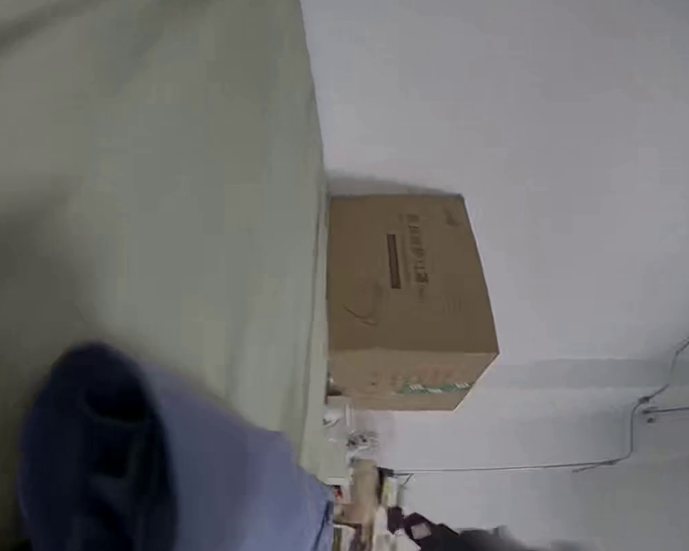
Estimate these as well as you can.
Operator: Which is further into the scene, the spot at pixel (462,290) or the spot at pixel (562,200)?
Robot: It's the spot at pixel (562,200).
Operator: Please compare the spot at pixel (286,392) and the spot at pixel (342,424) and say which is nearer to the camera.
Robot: The nearer one is the spot at pixel (286,392).
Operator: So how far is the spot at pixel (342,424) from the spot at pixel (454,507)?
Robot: 225 cm or so.
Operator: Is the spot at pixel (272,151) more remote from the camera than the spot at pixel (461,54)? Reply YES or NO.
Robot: NO.
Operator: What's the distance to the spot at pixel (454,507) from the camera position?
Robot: I'd estimate 270 cm.
